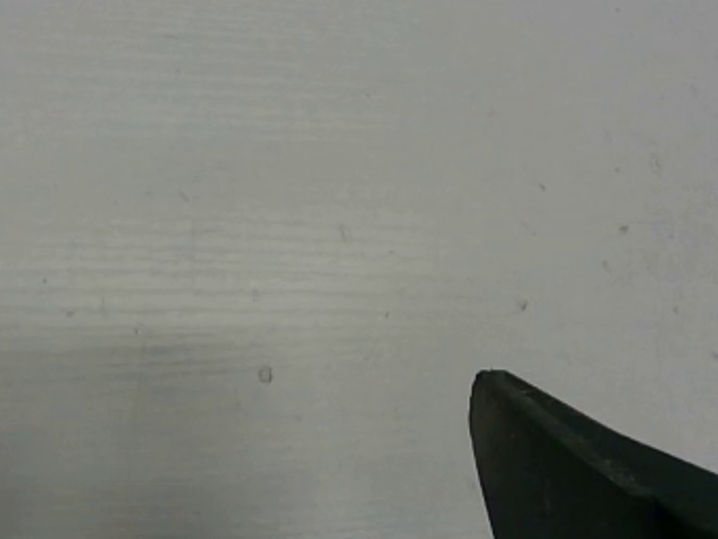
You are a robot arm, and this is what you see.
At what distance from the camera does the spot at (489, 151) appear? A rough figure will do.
Depth: 25 cm.
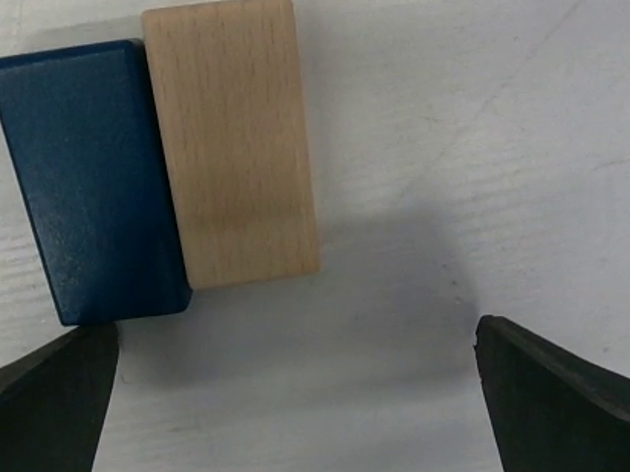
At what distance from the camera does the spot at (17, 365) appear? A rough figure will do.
Depth: 11 cm.
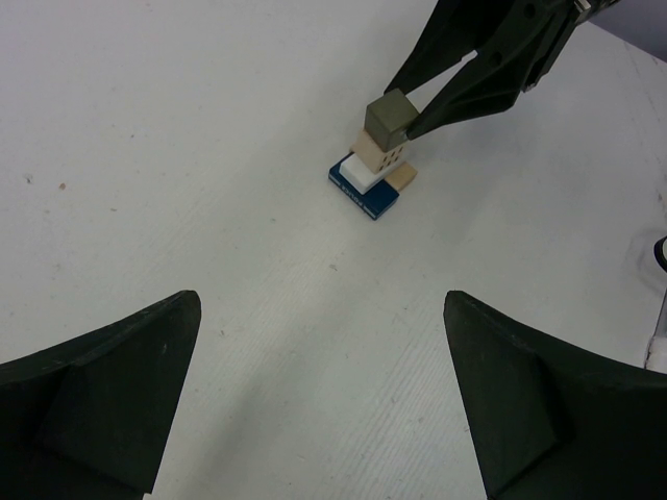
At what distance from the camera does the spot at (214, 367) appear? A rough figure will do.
Depth: 30 cm.
